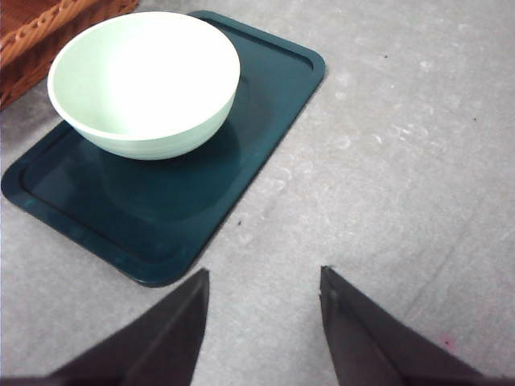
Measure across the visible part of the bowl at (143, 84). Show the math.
Actual span: about 12.9 cm
Edge pixels: (53, 60), (231, 105)
Span in pixels = sqrt((231 - 53)^2 + (105 - 60)^2) = 184 px
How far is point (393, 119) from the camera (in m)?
0.333
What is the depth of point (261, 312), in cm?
23.9
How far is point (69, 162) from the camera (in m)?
0.290
